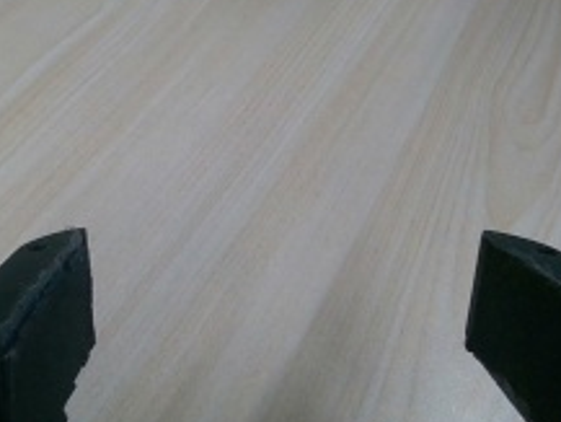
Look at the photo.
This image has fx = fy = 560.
Tell me the depth offset from pixel [515, 270] to pixel [156, 234]. I need it in millimetres. Roughly is fine. -> 66
Depth of pixel [125, 89] from the viewer (millimetres)? Roughly is fine. -> 187
closer one? pixel [197, 3] / pixel [27, 262] -> pixel [27, 262]
between pixel [358, 418] and pixel [135, 213] which is further from camera -> pixel [135, 213]
Distance of pixel [125, 89] relative to pixel [358, 418] (millimetres)? Roughly is fine. -> 126
